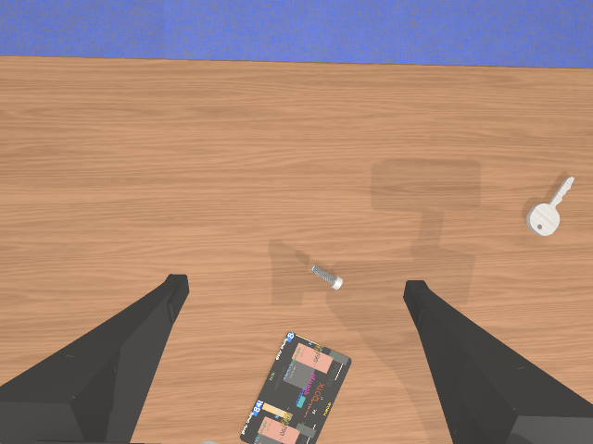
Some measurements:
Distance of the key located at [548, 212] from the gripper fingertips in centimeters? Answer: 23.8
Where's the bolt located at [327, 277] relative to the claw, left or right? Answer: right
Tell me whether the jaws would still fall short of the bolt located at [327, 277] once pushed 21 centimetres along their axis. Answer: No
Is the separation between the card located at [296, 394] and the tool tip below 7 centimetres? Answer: No
